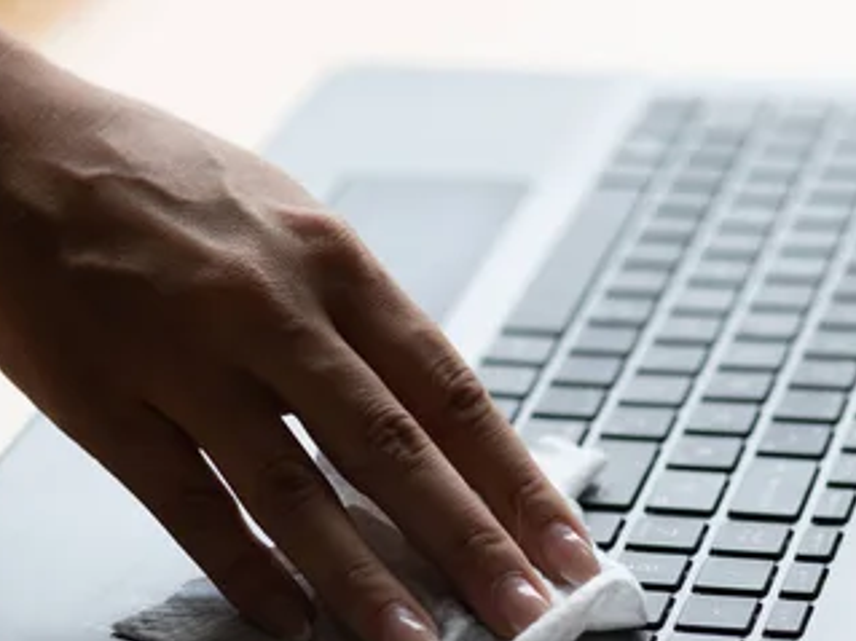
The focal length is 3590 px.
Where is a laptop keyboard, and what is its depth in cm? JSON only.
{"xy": [739, 352], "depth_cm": 98.2}
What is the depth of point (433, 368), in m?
0.895
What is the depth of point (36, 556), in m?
0.912
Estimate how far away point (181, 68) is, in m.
1.274
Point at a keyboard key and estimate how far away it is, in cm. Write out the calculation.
Position in the image: (572, 264)
Edges: (527, 331), (621, 191)
Apparent span = sqrt((621 - 527)^2 + (331 - 191)^2) = 169 px
Physical span: about 4.9 cm
Distance = focal length * physical span / apparent span = 3590 * 4.9 / 169 = 104.1 cm
